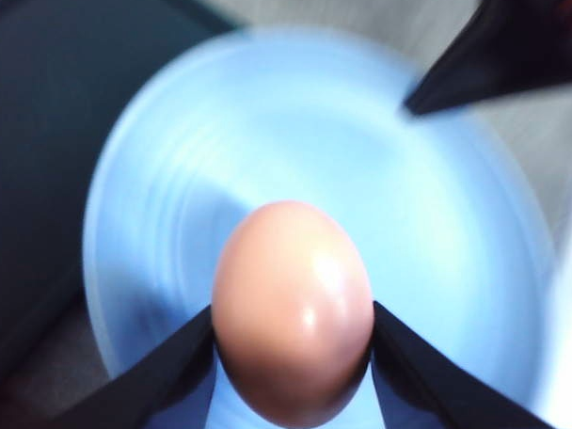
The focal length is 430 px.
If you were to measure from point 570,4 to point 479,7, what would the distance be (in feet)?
0.11

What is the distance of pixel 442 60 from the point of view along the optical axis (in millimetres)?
184

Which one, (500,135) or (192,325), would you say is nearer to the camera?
(192,325)

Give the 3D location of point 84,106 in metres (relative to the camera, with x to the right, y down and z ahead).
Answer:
(-0.115, -0.062, 0.250)

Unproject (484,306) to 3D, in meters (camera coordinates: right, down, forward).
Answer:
(0.106, 0.049, 0.226)

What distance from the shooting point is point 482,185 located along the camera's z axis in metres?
0.25

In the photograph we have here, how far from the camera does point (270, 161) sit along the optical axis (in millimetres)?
230

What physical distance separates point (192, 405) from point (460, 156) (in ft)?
0.70

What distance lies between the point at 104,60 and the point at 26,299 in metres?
0.15

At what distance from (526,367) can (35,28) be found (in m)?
0.33

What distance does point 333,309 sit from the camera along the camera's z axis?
0.09m

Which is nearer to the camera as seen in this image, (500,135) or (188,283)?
(188,283)

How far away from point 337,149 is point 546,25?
0.367 ft

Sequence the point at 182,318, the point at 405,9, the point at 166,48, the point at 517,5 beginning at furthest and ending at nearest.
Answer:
the point at 405,9 > the point at 166,48 > the point at 182,318 > the point at 517,5

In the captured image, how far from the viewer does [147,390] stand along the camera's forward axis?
0.08 meters

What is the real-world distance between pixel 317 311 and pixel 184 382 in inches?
1.25

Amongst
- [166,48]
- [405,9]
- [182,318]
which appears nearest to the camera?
[182,318]

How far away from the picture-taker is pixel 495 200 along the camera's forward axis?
0.25 m

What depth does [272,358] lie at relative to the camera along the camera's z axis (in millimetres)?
91

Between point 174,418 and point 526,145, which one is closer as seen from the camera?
point 174,418

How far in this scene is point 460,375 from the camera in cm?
8.3

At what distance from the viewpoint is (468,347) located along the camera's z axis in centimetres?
21.7

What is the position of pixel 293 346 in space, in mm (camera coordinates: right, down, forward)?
(2, 28, 91)
